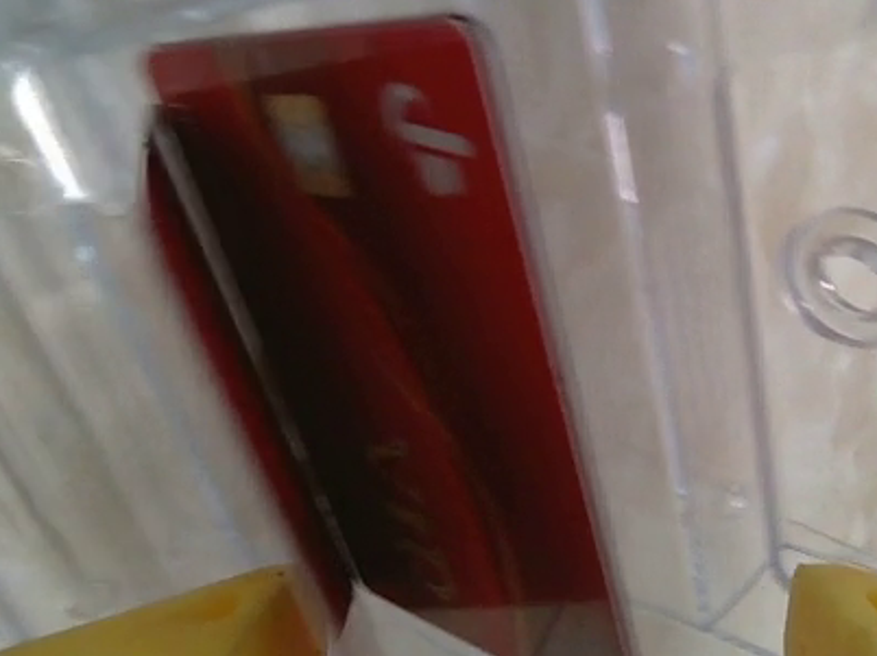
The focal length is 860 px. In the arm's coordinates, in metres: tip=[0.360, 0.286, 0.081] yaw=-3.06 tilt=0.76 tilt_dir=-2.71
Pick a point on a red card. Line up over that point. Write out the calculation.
Red card: pixel (400, 382)
Spot straight below the gripper: (515, 578)
Error right in the picture ≈ -0.008 m
Error up in the picture ≈ 0.024 m
Picture right, in the arm's axes = (cos(yaw), sin(yaw)) = (cos(-3.06), sin(-3.06)) = (-0.997, -0.082)
Picture up, in the arm's axes = (-sin(yaw), cos(yaw)) = (0.082, -0.997)
Move = error right × picture right + error up × picture up = -0.008 × (-0.997, -0.082) + 0.024 × (0.082, -0.997) = (0.010, -0.023) m
Target = tip + move = (0.360, 0.286) + (0.010, -0.023) = (0.370, 0.263) m
Distance to move = √(0.010² + (-0.023)²) = 0.025 m
Lined up already (within 0.02 m)? 0.025 ≥ 0.02, so no
